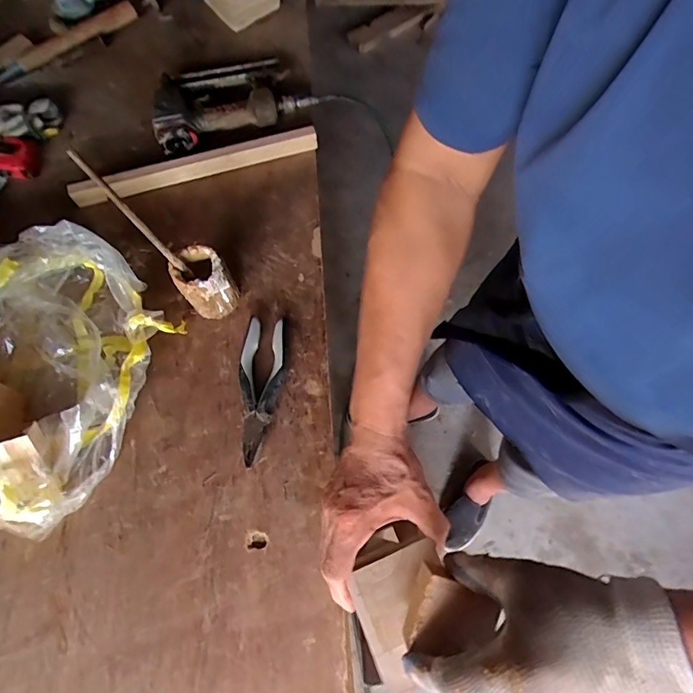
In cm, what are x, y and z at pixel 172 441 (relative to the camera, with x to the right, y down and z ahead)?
(-22.0, 12.0, 57.5)

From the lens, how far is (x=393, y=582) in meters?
0.393

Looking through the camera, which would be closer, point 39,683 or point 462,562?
point 462,562

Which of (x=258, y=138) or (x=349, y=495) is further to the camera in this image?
(x=258, y=138)

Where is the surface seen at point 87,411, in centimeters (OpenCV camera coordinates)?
(-30.2, 7.6, 52.8)

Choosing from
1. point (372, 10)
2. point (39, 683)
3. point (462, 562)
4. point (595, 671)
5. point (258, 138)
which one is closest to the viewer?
point (595, 671)

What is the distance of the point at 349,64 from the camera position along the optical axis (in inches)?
56.80

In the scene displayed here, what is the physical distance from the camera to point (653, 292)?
9.62 inches

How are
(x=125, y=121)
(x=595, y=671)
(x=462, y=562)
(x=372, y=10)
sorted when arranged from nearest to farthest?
(x=595, y=671), (x=462, y=562), (x=125, y=121), (x=372, y=10)

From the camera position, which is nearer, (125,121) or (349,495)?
(349,495)

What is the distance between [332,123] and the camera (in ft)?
4.231

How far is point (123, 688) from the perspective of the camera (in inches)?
18.92

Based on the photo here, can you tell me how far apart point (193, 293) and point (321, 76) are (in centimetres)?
109.1

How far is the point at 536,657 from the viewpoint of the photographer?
27.2 cm

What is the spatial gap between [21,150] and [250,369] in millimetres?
497

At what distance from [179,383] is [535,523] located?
1.026m

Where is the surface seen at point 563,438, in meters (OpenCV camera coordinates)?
(0.282, 0.120, 0.590)

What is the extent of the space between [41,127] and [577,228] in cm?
79.8

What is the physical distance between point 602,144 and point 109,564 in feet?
2.016

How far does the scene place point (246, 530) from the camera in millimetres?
537

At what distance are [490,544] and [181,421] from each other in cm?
93.9

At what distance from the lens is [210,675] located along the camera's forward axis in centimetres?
48.4

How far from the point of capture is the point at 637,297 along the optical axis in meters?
0.254
